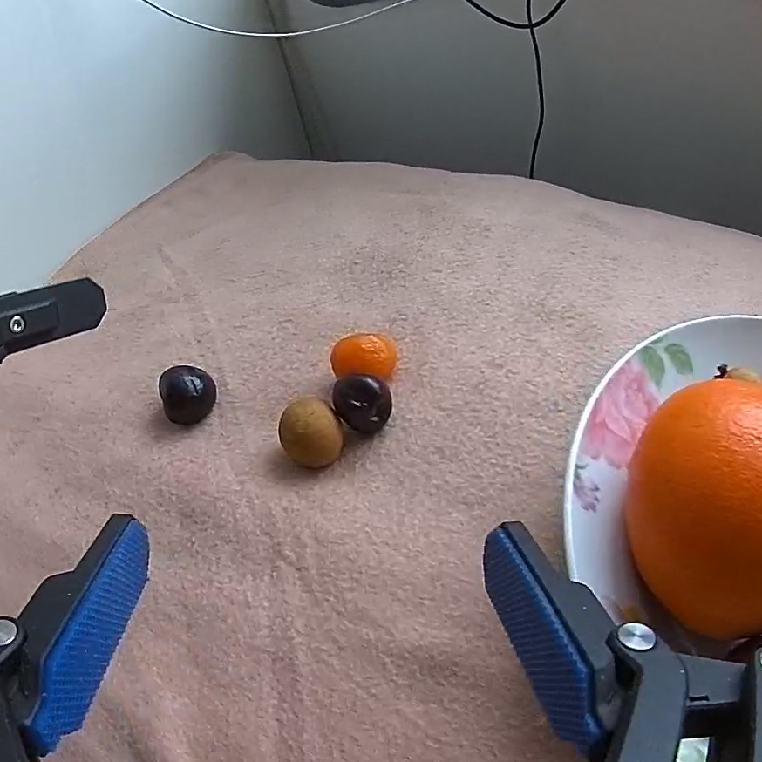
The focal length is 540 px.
Q: If this photo were flipped left to right, would the big orange at 731,517 appear to the left or right of the brown fruit at 309,434?
A: left
Q: In the camera's view, which way would the big orange at 731,517 need to slide to line up with the dark plum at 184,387: right or left?
A: left
Q: Swinging the camera to the right, is the dark plum lost from view later or earlier than the middle of the current shot?
A: earlier
